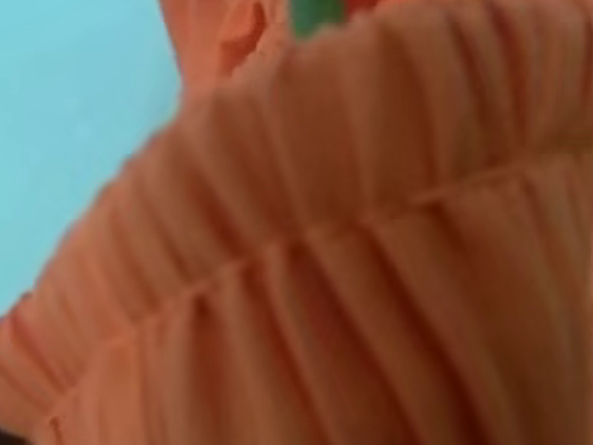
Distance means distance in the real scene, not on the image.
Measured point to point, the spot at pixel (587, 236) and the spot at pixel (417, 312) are 0.02 m apart.
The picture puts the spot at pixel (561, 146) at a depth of 0.07 m.
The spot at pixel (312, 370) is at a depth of 0.06 m.
